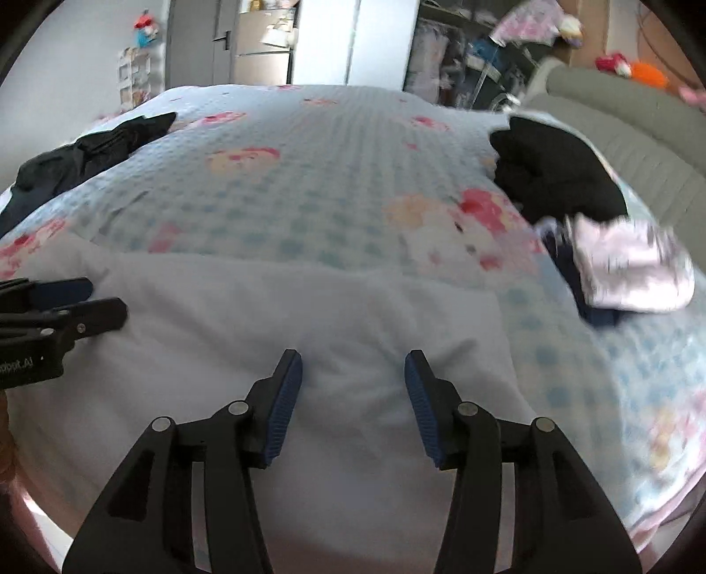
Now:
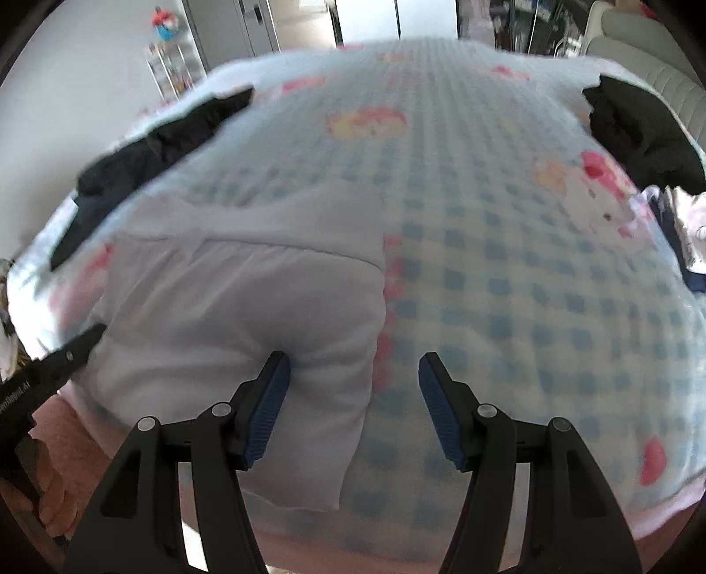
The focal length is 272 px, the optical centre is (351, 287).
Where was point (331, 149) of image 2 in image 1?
[196, 181]
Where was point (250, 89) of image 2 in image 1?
[173, 118]
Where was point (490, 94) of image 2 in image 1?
[389, 138]
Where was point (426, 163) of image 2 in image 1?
[266, 197]
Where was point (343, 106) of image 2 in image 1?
[236, 143]
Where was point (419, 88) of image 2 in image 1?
[318, 131]
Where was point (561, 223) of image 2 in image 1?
[393, 254]
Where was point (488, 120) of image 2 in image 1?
[366, 160]
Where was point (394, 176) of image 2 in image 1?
[228, 208]
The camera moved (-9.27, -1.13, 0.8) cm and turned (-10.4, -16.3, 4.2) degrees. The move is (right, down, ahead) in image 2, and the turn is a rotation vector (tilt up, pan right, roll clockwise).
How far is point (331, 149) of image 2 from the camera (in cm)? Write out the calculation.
In image 1: (196, 181)
Lens distortion: too large to triangulate
Estimated depth ~ 27.4 cm
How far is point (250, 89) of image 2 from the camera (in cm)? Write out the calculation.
In image 1: (173, 118)
Lens distortion: too large to triangulate
Estimated depth ~ 44.2 cm
